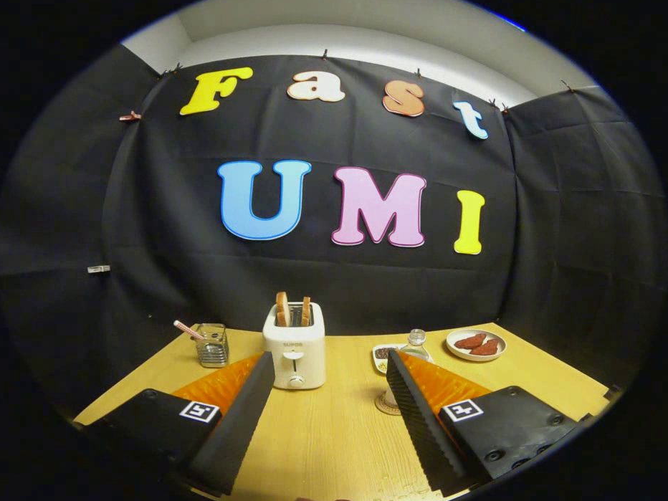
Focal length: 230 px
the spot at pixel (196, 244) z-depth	0.669 m
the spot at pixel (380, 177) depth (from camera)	0.790 m
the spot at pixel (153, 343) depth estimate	0.636 m
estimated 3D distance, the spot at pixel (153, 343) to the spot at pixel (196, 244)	0.503 m
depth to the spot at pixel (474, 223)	0.887 m
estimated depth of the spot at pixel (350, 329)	0.784 m
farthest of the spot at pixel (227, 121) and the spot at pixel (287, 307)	the spot at pixel (227, 121)
